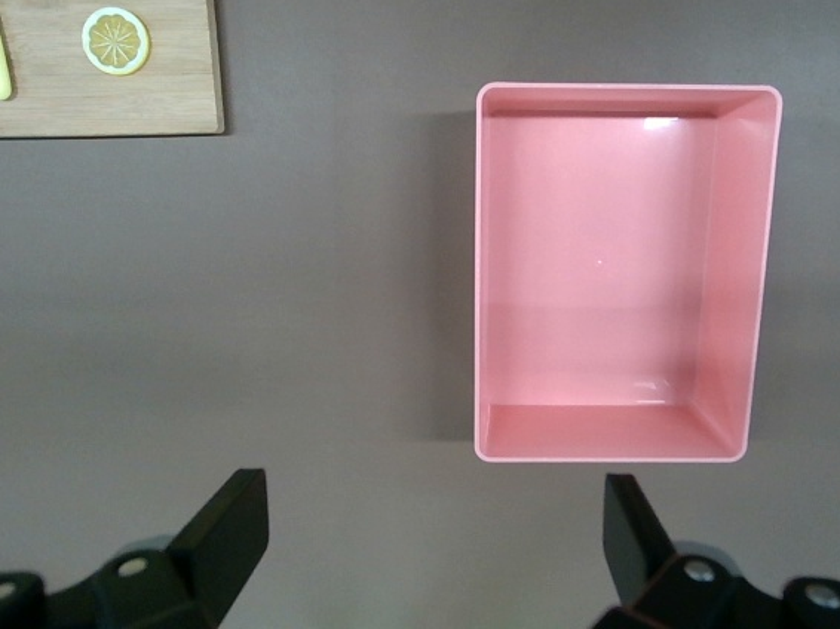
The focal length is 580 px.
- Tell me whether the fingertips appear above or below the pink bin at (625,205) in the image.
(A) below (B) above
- (A)
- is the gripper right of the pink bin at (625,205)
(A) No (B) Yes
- (A)
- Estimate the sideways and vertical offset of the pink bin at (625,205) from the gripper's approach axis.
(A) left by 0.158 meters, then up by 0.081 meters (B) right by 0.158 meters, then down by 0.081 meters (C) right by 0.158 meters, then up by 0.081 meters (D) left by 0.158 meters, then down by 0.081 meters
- (C)
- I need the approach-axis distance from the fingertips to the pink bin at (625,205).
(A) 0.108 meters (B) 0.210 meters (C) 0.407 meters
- (C)
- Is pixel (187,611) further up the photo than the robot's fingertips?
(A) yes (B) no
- (B)
